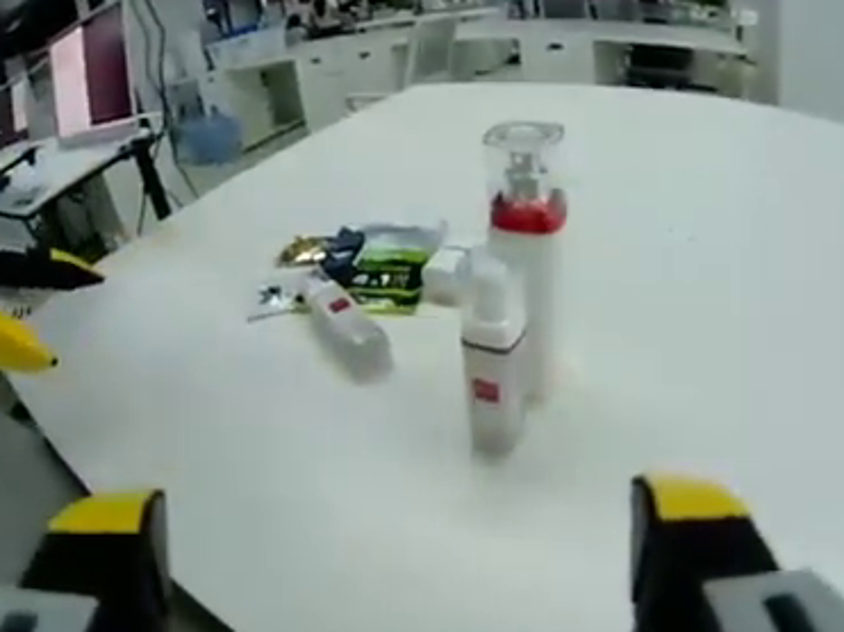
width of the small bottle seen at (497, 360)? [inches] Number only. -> 1.2
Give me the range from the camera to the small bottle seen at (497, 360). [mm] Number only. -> 221
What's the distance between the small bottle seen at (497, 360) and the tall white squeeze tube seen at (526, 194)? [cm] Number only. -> 8.2
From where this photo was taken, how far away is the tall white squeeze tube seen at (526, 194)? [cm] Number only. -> 22.8
